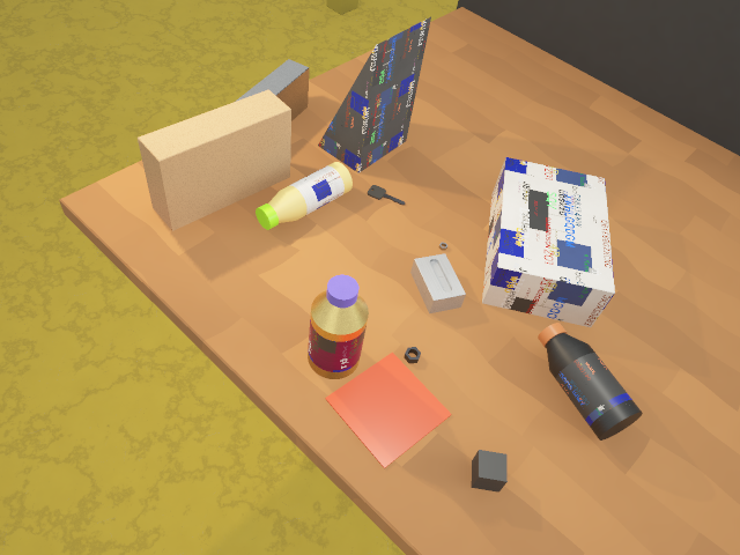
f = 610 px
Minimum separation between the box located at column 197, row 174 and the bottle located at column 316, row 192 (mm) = 36
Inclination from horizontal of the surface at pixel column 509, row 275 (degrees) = 89
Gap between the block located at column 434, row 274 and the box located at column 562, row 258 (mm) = 28
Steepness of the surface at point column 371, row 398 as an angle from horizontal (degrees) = 0
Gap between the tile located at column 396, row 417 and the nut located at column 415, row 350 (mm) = 6
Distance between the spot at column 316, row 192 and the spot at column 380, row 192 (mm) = 106
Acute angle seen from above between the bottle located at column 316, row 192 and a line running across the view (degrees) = 44
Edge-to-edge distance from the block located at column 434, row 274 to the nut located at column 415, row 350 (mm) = 57
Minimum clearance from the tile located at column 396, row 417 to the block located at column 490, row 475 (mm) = 48
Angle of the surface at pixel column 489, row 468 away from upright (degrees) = 90
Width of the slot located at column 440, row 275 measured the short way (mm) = 12
